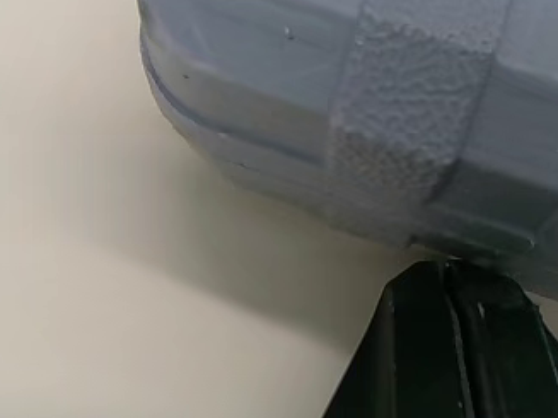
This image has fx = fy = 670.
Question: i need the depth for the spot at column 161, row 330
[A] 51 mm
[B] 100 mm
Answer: B

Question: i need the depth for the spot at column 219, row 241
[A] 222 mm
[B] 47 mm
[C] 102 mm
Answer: C

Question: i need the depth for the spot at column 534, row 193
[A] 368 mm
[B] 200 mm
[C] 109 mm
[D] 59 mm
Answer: D

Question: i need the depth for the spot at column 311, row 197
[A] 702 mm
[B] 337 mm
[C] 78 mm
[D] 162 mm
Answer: C

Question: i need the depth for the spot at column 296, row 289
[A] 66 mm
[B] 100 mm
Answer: B

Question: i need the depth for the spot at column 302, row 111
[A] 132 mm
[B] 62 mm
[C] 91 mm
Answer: B

